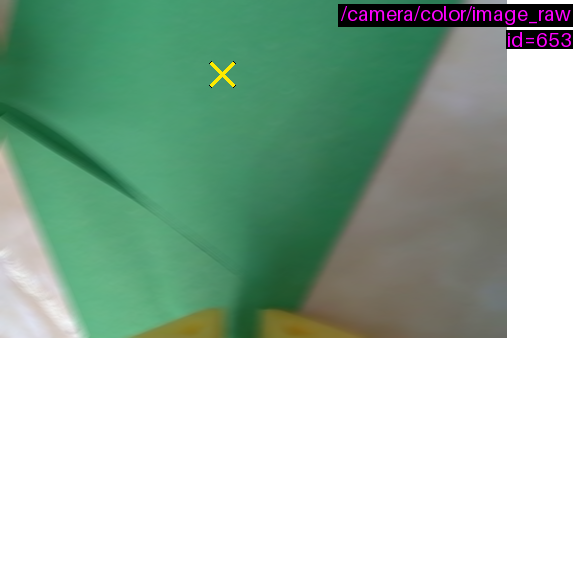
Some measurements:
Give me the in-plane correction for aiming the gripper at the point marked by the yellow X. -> left: 0.5 cm / up: 5.4 cm
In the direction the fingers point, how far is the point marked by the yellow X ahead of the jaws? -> about 1.2 cm
